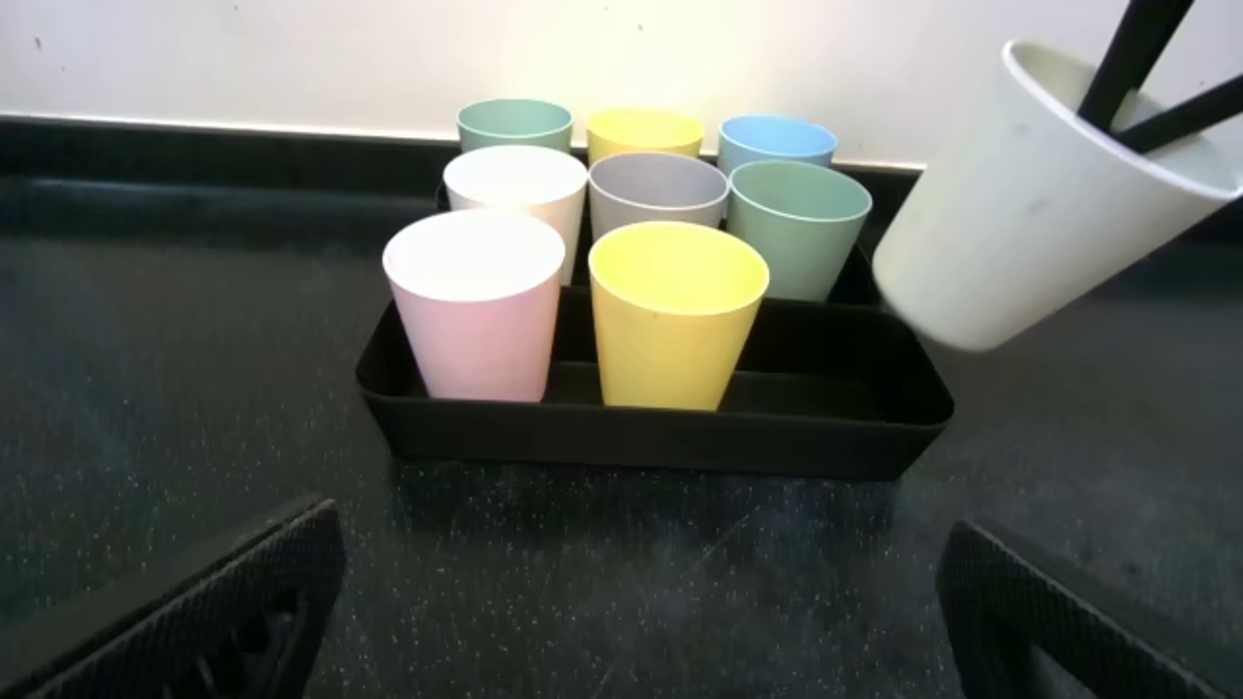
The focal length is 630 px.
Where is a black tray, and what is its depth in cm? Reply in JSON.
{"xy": [857, 424], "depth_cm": 26.0}
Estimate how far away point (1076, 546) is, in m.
0.27
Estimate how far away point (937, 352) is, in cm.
37.6
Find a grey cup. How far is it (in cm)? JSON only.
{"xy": [649, 185], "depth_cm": 36.7}
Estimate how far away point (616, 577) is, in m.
0.25
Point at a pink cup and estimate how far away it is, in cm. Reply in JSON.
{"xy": [472, 261], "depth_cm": 28.8}
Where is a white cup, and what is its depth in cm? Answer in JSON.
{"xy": [1041, 206], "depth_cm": 17.2}
